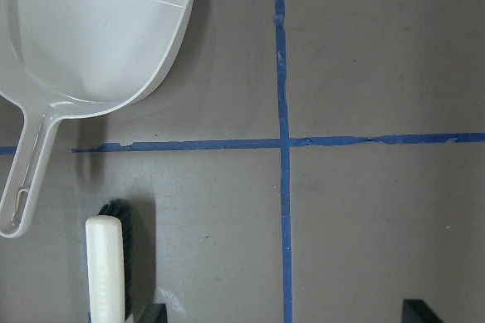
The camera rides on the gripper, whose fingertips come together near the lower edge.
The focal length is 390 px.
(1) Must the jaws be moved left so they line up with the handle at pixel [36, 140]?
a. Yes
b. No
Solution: a.
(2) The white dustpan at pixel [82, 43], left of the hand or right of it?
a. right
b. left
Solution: b.
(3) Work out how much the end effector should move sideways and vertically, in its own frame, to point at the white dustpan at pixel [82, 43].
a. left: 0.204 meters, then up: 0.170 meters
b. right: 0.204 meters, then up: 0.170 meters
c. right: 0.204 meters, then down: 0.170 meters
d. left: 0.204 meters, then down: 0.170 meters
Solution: a.
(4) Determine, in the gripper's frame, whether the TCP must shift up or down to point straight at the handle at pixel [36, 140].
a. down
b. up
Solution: b.
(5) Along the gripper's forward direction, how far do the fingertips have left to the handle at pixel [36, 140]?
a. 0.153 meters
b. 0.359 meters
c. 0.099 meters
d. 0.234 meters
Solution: d.
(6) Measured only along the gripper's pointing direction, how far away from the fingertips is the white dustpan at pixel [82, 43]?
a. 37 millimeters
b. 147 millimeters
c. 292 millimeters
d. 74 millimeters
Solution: c.
